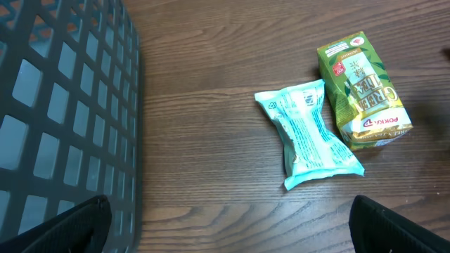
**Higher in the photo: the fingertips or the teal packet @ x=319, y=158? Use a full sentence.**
In the photo, the teal packet @ x=319, y=158 appears higher than the fingertips.

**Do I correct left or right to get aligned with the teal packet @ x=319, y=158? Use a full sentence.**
In the photo, the teal packet @ x=319, y=158 is found to the right of the gripper.

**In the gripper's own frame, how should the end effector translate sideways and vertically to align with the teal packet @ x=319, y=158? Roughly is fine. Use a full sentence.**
To line the gripper up with the teal packet @ x=319, y=158 in its own frame, it should move 0.10 meters right and 0.06 meters down.

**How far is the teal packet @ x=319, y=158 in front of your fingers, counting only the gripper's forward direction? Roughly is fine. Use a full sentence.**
The approach-axis offset between the TCP and the teal packet @ x=319, y=158 is 0.13 meters.

